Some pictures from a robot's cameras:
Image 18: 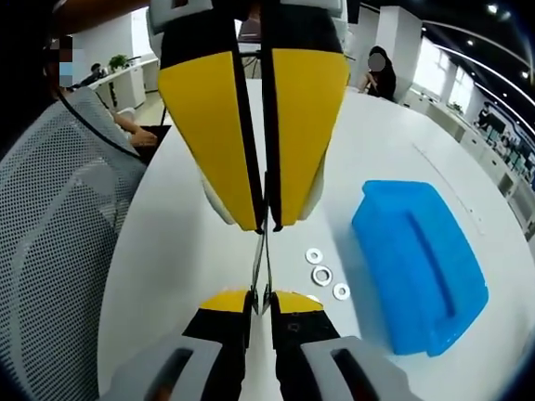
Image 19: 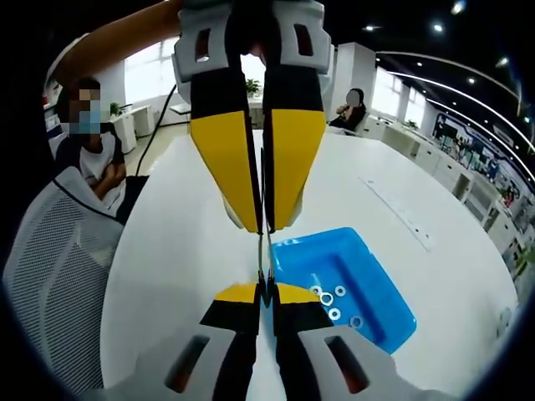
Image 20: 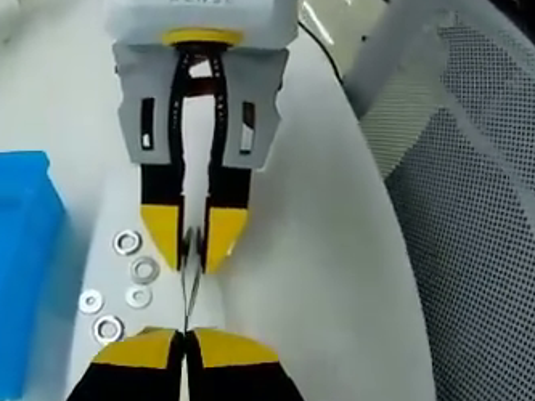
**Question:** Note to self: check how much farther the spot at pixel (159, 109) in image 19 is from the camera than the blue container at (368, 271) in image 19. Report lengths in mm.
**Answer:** 3092

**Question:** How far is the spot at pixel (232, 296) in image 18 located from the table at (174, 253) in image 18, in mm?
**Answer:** 95

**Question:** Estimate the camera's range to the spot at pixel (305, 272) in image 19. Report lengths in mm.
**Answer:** 221

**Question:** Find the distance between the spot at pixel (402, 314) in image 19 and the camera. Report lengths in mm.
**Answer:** 125

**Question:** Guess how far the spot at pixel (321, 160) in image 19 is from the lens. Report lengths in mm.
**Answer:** 528

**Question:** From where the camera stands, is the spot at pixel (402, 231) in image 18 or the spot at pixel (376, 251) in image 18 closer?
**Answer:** spot at pixel (376, 251) in image 18

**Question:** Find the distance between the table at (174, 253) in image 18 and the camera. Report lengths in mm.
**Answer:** 161

